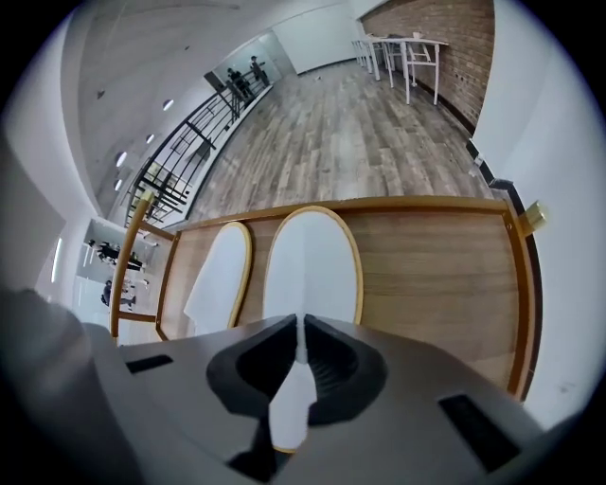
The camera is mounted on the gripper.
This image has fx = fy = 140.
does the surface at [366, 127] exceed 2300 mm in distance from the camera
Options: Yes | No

No

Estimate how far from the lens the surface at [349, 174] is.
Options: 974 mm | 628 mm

974 mm

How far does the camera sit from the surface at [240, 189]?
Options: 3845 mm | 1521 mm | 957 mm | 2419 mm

1521 mm

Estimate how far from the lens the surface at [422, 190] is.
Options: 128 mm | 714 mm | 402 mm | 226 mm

714 mm

